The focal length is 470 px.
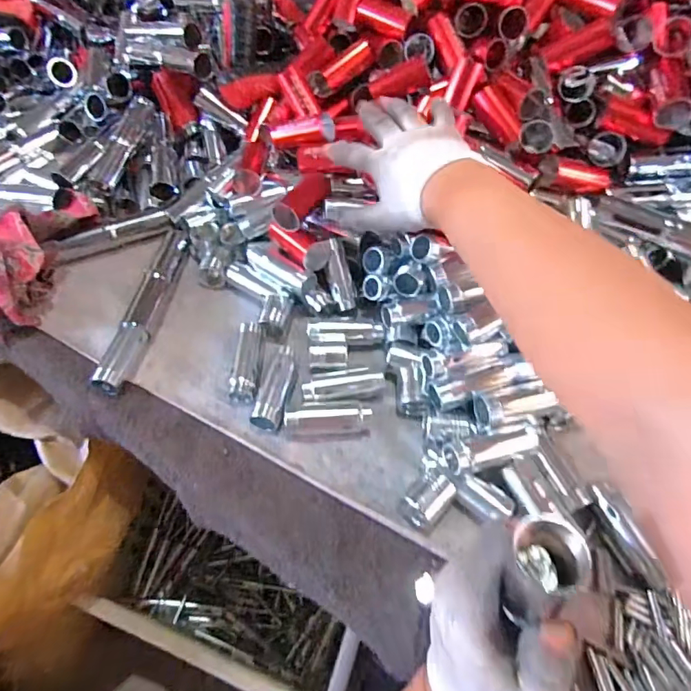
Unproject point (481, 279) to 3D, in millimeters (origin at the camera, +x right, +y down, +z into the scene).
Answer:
(91, -45, 318)

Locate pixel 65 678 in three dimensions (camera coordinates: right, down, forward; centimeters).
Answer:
(-40.8, 48.2, 72.0)

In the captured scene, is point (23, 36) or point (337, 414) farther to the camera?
point (23, 36)

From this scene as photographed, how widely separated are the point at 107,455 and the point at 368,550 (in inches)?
12.40

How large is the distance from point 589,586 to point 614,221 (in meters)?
0.299

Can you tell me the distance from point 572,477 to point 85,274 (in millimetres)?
477

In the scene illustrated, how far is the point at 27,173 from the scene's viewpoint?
0.537 m

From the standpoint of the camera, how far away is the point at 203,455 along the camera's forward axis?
0.374 metres

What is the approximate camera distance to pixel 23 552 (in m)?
0.453

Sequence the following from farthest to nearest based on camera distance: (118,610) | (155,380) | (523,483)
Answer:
(118,610) → (155,380) → (523,483)

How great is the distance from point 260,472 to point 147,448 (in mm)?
95

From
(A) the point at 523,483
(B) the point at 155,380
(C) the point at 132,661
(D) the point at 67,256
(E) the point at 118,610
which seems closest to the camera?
(A) the point at 523,483

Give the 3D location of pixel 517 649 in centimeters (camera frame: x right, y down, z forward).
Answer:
(7.9, 13.9, 23.2)

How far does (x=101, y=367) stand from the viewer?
1.283 ft

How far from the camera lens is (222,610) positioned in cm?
69.7

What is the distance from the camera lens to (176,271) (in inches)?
18.39

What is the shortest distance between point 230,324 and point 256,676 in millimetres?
428

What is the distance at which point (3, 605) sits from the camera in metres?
0.456

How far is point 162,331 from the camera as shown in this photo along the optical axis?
434mm

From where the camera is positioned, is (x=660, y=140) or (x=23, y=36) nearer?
(x=660, y=140)

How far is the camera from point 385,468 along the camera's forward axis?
378mm

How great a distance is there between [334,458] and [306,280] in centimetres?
15.7

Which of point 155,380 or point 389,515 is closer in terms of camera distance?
point 389,515
